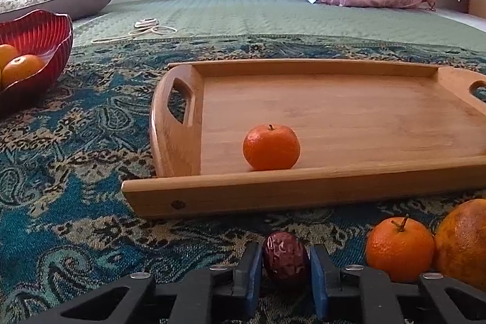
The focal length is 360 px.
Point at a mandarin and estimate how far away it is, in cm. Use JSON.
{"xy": [271, 147], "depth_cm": 22.5}
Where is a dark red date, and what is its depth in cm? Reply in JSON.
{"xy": [286, 259], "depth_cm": 13.8}
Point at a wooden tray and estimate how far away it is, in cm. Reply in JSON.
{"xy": [338, 188], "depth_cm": 21.1}
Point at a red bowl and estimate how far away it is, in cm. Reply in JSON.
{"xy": [53, 33], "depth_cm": 43.8}
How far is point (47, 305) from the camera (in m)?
0.125
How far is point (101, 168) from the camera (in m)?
0.239
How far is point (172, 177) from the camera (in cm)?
20.4
